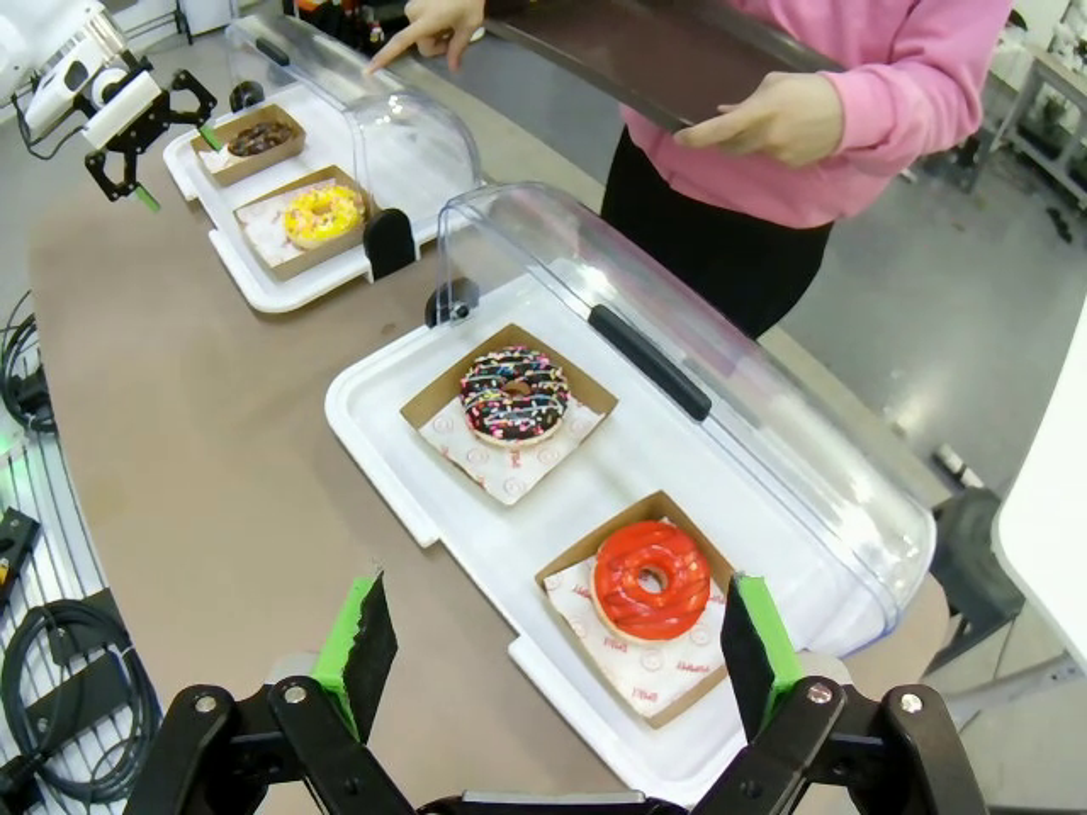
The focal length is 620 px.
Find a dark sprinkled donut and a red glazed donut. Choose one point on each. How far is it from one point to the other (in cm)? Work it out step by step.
Dark sprinkled donut: at (515, 391), depth ≈ 52.0 cm
Red glazed donut: at (654, 547), depth ≈ 45.2 cm
Difference across the image ≈ 16.1 cm
Depth difference = 52.0 - 45.2 = 6.8 cm
Total distance = √(difference across the image² + depth difference²) = √(16.1² + 6.8²) = 17.5 cm
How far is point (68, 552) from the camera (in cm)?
56.8
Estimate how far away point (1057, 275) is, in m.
2.400
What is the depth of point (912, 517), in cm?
32.8
